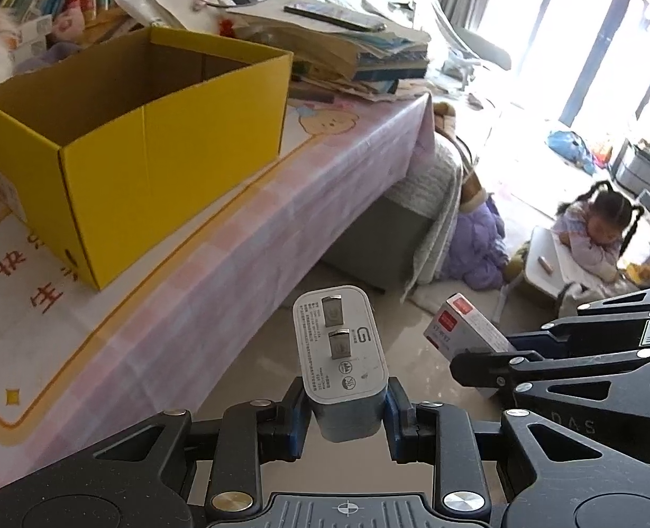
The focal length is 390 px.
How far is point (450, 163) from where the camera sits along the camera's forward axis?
2.826 feet

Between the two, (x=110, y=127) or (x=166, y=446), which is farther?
(x=110, y=127)

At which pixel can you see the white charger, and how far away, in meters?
(340, 349), 0.117 meters

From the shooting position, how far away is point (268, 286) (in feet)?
1.35

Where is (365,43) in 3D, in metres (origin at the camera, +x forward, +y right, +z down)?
(0.478, 0.050, -0.302)

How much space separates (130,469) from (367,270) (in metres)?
1.18

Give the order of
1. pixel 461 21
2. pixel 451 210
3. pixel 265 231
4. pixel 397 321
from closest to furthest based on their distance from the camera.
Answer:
pixel 265 231
pixel 451 210
pixel 397 321
pixel 461 21

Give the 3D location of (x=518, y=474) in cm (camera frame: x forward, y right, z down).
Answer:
(6.9, 4.1, 4.5)

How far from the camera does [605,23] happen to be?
7.901 feet

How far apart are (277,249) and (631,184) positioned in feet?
11.73

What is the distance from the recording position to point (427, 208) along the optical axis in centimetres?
90.3

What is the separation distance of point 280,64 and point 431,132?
52.3cm

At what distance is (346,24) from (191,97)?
397 mm

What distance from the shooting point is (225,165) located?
0.33 meters

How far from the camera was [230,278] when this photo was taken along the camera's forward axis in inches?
12.34

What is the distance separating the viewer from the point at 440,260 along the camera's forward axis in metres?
1.28

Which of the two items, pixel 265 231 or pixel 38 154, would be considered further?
pixel 265 231

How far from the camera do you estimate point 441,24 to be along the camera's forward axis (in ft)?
7.52
